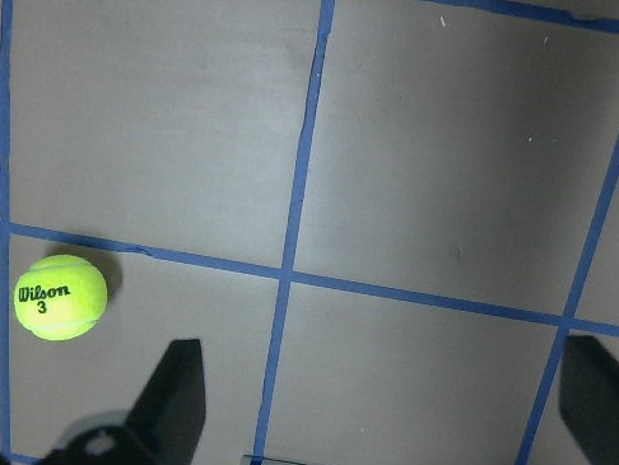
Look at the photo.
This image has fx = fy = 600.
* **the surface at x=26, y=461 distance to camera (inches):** 23.1
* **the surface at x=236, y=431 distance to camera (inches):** 22.2
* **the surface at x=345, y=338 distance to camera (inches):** 20.5
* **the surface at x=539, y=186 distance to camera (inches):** 18.1
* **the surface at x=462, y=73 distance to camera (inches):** 17.1
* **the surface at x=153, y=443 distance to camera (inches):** 4.4
